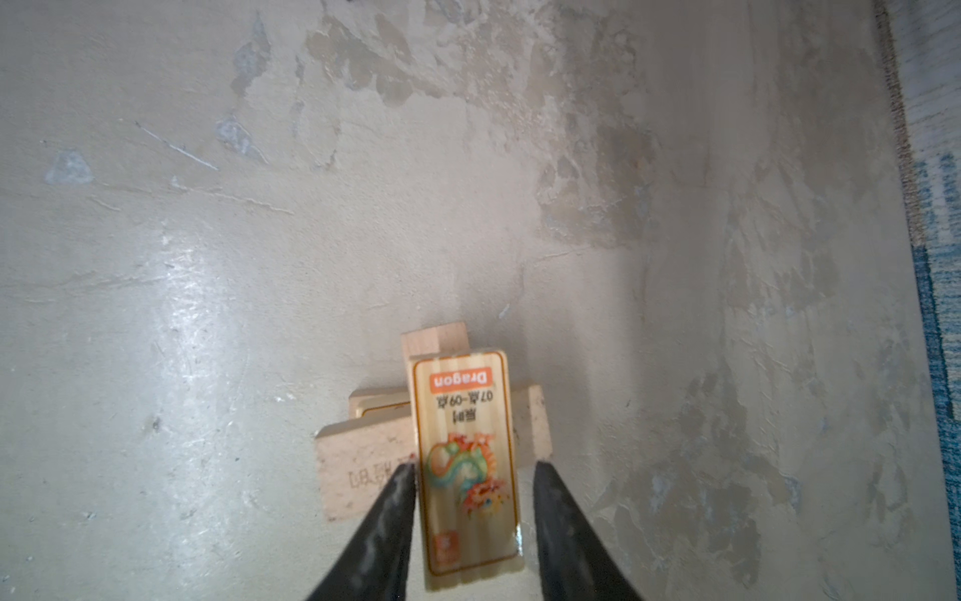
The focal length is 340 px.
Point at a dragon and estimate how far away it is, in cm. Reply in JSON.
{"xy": [462, 462], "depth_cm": 9.6}
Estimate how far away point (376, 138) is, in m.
0.183
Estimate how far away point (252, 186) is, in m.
0.169
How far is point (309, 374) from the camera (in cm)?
17.0
